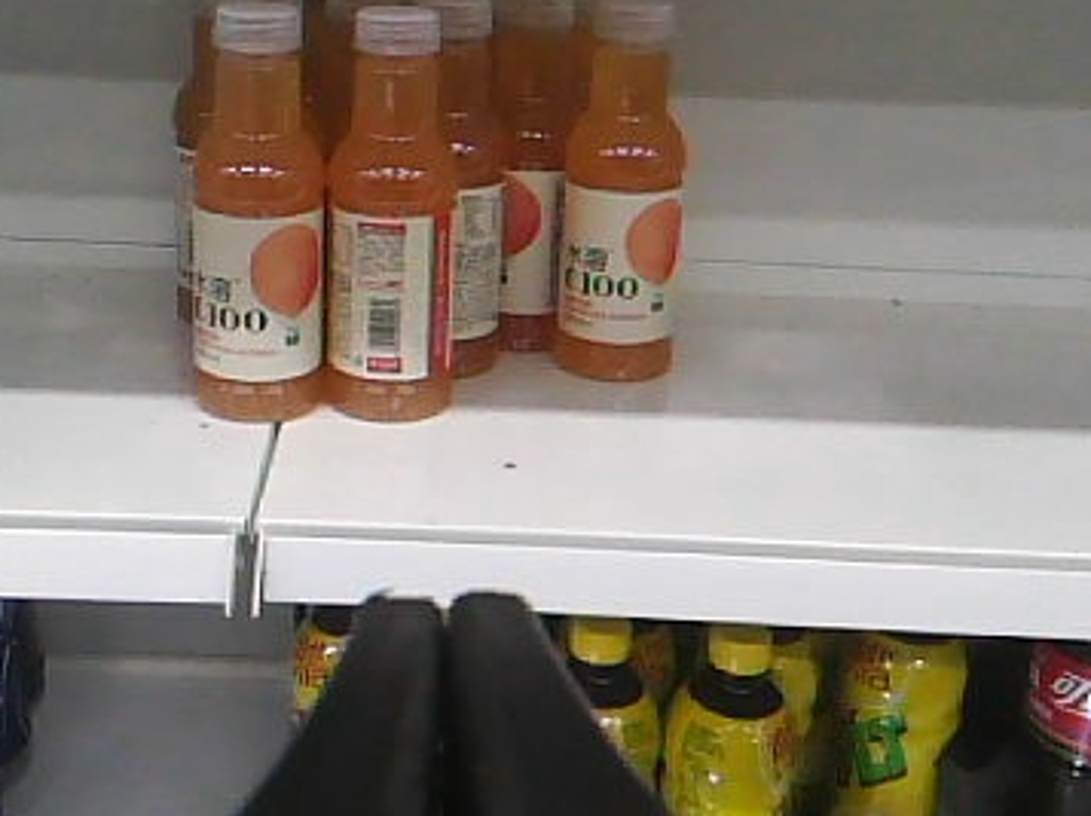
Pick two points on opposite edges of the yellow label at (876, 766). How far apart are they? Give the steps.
Physical span ≈ 5.3 cm
Edge pixels: (839, 762), (936, 773)
Span in pixels = sqrt((936 - 839)^2 + (773 - 762)^2) = 98 px
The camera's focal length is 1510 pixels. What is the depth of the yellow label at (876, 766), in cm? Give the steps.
Distance from the camera = focal length * physical span / span in pixels = 1510 * 5.3 / 98 = 81.7 cm
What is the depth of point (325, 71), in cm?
73.1
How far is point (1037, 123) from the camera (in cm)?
92.2
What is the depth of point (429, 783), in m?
0.090
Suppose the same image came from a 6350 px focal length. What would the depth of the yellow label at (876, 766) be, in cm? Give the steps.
Distance from the camera = focal length * physical span / span in pixels = 6350 * 5.3 / 98 = 343.4 cm
